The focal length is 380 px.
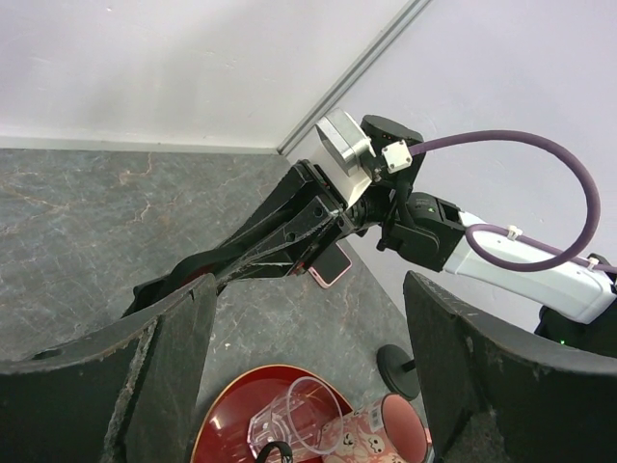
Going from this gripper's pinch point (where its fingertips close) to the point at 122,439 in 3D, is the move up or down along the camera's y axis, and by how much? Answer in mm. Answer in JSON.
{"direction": "down", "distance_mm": 24}

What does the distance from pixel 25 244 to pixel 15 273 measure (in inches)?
1.53

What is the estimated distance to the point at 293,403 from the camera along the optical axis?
1.655 feet

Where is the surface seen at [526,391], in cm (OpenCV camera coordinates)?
(3.6, 2.7, 6.3)

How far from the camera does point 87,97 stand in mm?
522

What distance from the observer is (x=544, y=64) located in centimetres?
73.4

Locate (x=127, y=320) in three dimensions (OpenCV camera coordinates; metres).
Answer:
(-0.048, 0.023, 0.097)

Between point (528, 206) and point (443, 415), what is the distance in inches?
32.00

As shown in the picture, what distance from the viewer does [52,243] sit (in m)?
0.432

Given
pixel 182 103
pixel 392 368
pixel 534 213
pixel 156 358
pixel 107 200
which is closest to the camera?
pixel 156 358

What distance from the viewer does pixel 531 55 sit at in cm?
74.2

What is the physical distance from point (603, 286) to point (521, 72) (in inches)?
21.20

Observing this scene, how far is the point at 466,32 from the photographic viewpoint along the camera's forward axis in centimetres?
79.1

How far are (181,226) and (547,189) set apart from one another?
714 millimetres

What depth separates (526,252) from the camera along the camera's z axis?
392 mm

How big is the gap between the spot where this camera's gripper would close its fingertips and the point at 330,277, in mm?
631

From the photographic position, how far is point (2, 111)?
0.461m

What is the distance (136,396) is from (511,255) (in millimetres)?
386

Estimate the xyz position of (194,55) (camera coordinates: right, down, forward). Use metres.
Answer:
(-0.186, -0.275, 0.581)

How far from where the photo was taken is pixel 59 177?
489 millimetres

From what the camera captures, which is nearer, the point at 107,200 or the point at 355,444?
the point at 355,444

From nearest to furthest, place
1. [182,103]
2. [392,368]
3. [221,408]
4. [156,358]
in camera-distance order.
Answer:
[156,358] → [221,408] → [182,103] → [392,368]

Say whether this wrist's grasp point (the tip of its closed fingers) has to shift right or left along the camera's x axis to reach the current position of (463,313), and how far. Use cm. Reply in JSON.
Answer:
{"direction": "right", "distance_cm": 4.0}

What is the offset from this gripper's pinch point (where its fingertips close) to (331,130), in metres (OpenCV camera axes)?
(0.015, -0.097, 0.143)

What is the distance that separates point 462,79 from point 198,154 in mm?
580

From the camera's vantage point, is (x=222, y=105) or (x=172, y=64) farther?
(x=222, y=105)

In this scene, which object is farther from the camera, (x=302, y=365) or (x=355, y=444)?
(x=302, y=365)
